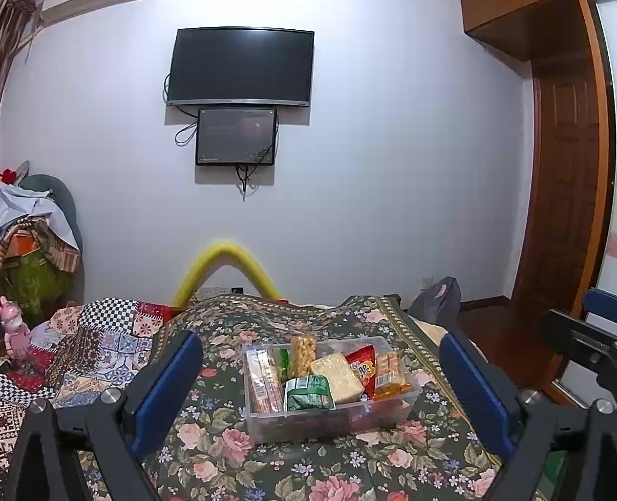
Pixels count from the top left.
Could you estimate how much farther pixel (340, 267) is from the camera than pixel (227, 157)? 0.35 meters.
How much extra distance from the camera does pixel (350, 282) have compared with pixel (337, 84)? 0.33 meters.
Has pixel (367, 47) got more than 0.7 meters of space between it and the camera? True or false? True.
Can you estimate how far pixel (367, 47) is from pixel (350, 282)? 1.38 meters.
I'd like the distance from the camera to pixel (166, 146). 1.34 meters.
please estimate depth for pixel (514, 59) 1.54 meters.
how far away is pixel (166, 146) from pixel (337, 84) 0.94 meters.
